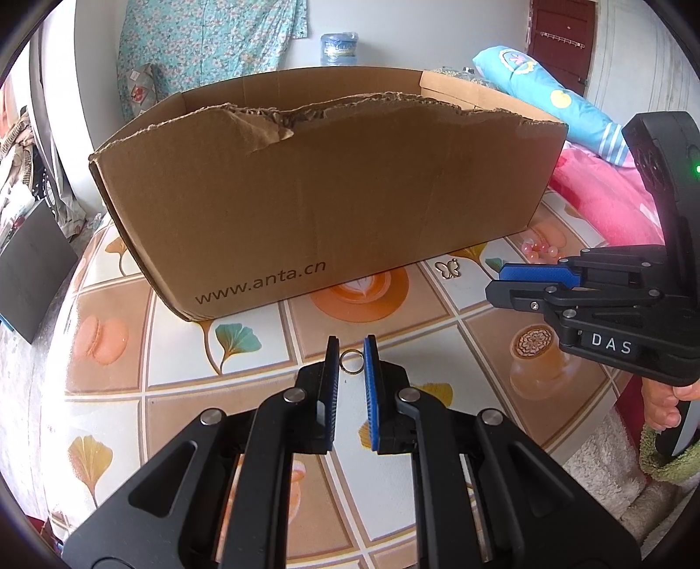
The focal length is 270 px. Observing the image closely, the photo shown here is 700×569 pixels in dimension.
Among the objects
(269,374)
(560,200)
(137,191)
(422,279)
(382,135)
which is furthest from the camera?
(560,200)

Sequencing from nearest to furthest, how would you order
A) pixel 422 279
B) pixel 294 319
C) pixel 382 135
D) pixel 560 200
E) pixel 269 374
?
pixel 382 135
pixel 269 374
pixel 294 319
pixel 422 279
pixel 560 200

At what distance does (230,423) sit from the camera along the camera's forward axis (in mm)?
69

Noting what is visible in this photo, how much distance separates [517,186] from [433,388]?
0.514 ft

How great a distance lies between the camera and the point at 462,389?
12.6 centimetres

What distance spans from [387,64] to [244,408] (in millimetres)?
2314

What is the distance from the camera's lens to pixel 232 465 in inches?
2.37

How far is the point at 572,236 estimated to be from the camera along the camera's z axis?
0.701ft

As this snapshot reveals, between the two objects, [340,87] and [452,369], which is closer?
[452,369]

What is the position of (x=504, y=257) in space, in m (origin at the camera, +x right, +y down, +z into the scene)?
(0.125, -0.017, 0.197)

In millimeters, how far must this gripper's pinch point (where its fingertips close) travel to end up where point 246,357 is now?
59

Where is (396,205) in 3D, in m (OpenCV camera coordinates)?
(0.024, -0.039, 0.139)

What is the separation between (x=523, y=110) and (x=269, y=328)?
0.28 m

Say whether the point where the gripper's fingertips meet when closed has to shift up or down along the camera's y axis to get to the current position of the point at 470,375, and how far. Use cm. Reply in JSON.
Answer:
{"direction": "down", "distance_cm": 1.9}

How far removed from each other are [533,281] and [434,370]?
80 mm

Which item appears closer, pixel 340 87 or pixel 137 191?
pixel 137 191

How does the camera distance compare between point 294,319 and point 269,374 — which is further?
point 294,319

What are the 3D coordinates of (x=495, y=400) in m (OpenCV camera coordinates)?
(0.078, 0.066, 0.121)

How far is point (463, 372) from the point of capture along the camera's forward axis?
13.3 cm

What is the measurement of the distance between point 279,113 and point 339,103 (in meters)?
0.02

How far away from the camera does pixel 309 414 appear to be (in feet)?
0.25

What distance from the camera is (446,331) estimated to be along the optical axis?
0.15m

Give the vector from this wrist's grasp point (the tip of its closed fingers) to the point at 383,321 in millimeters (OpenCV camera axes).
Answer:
(19, -9, 24)

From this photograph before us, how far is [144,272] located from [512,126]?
0.22 m

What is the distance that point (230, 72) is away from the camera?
1.31 metres

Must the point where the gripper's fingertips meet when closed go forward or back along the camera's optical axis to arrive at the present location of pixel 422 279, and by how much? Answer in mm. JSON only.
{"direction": "forward", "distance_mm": 47}

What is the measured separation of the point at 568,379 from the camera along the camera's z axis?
124mm
